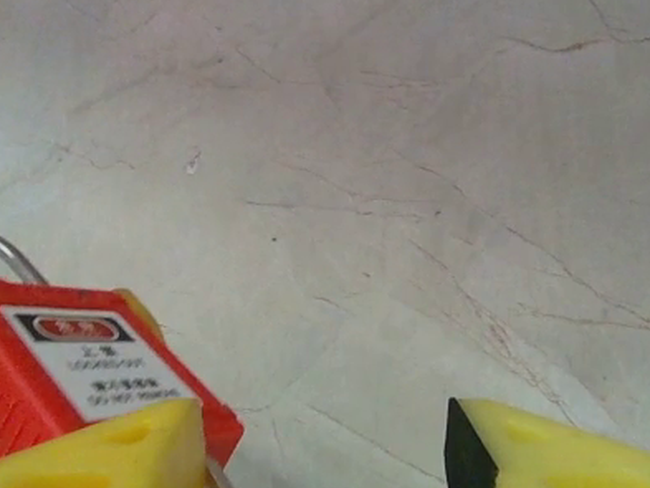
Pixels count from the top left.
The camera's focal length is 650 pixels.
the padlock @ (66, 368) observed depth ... 10.5 cm.
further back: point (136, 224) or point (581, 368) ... Point (136, 224).
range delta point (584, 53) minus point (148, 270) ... -9.5 cm.
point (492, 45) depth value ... 21.0 cm.
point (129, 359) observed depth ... 11.8 cm.
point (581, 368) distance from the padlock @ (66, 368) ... 14.5 cm.
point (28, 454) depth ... 7.5 cm.
